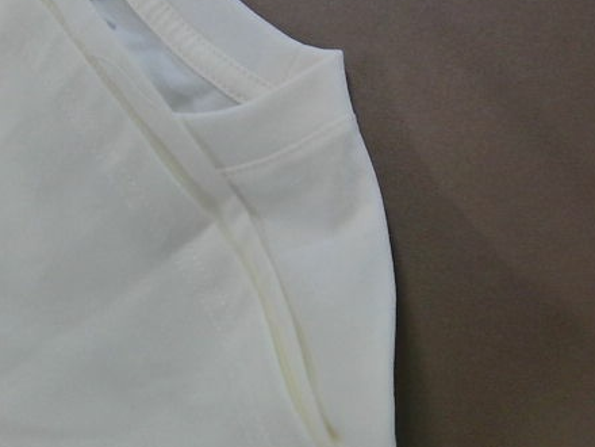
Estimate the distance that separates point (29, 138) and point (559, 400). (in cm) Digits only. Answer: 19.8
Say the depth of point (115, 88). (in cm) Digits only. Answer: 21.7
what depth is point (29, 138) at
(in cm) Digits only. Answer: 22.6
